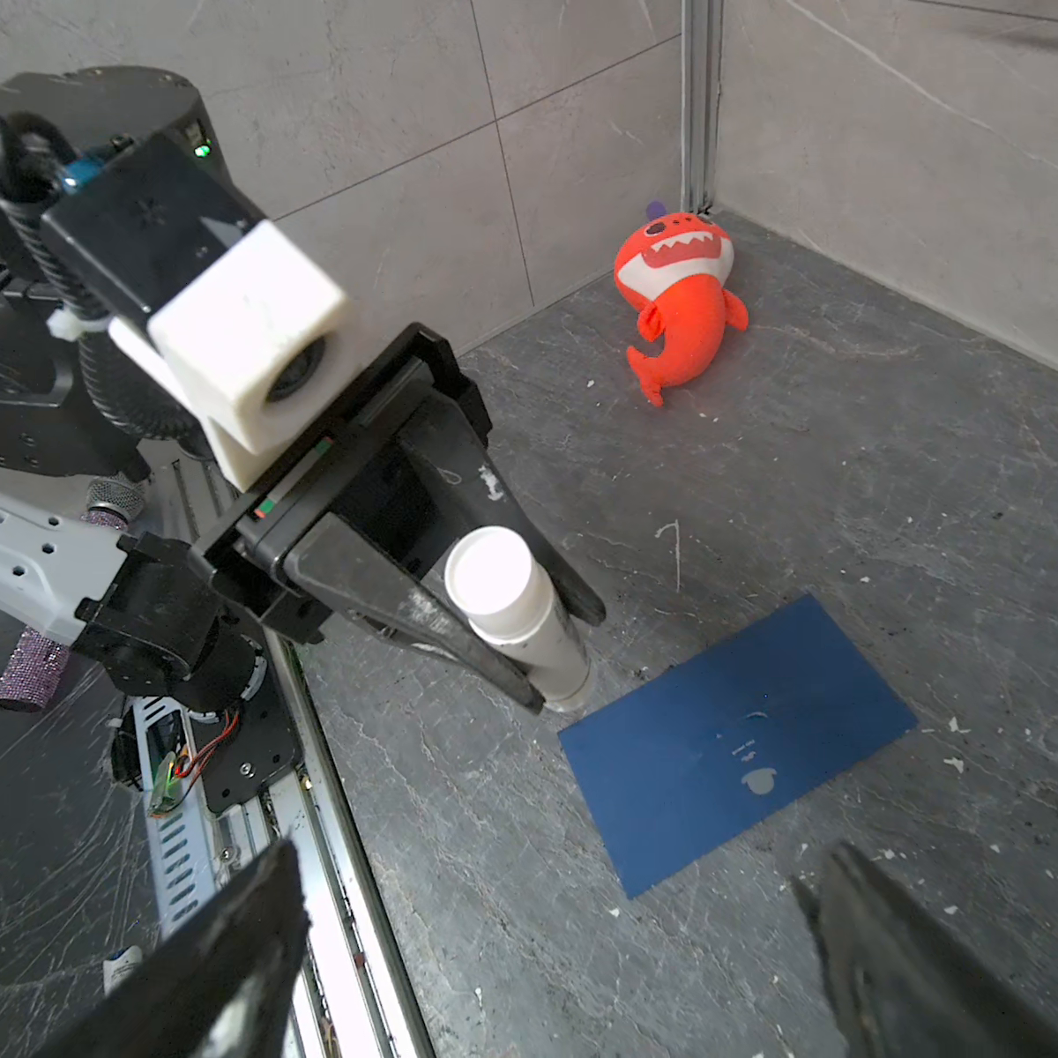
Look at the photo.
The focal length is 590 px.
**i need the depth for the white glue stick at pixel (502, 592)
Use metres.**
The camera is 0.151 metres from the white glue stick at pixel (502, 592).

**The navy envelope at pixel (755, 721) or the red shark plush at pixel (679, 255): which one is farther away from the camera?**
The farther one is the red shark plush.

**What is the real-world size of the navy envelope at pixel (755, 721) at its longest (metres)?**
0.218 metres end to end.

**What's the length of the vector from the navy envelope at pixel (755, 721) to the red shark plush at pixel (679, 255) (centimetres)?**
I get 43.8 centimetres.

